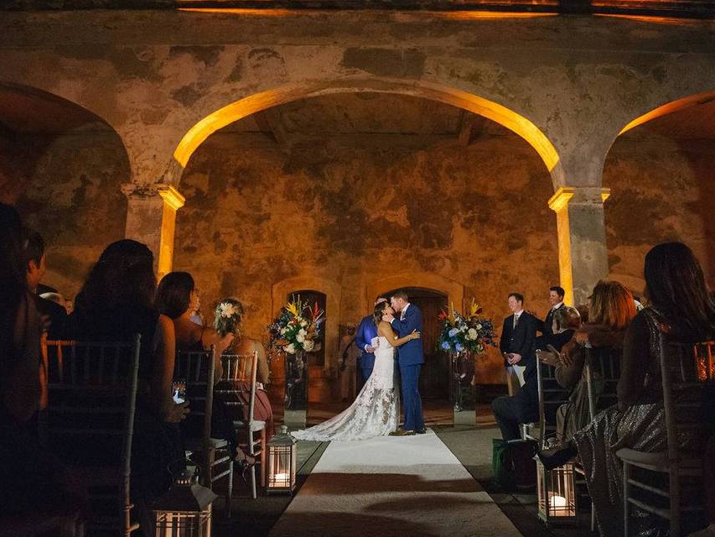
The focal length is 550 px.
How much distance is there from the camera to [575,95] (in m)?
6.22

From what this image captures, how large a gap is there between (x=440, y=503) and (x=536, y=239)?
306 inches

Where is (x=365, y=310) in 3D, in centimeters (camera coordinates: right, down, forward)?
(14, 79, 1028)

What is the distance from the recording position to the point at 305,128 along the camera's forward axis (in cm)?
1024

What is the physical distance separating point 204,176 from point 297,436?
6163 millimetres

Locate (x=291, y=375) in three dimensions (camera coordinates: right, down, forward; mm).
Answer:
(-887, 1437, 7422)

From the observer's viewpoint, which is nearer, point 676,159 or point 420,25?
point 420,25

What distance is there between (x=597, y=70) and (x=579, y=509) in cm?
504

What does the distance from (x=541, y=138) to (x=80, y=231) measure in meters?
8.20

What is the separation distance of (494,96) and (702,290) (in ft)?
14.6

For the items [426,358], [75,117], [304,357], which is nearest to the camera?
[304,357]

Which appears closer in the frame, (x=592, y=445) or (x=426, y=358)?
(x=592, y=445)

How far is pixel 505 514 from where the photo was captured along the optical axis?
306 cm

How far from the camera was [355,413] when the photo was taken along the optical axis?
663 centimetres

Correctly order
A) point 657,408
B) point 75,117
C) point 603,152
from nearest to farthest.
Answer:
point 657,408, point 603,152, point 75,117

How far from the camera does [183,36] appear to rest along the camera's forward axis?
6.37 m

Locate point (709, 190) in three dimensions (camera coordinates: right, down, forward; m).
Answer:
(6.59, -1.47, 10.09)

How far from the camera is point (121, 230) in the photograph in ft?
33.2

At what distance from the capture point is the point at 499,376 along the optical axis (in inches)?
399

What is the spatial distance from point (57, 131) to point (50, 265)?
247cm

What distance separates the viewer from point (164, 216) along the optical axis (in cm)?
620

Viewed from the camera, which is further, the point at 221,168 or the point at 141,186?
the point at 221,168

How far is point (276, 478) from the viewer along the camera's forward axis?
3.63m
